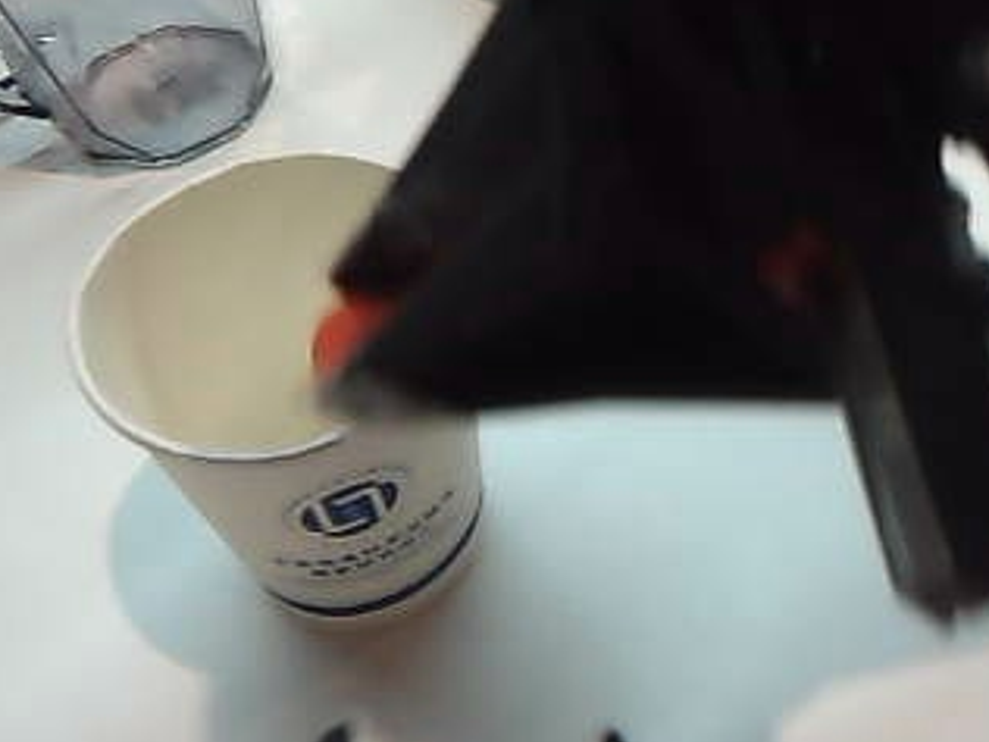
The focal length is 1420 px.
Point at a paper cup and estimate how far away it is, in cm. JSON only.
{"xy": [348, 515], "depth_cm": 26.2}
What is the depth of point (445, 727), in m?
0.291
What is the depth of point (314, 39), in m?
0.440
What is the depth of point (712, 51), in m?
0.148
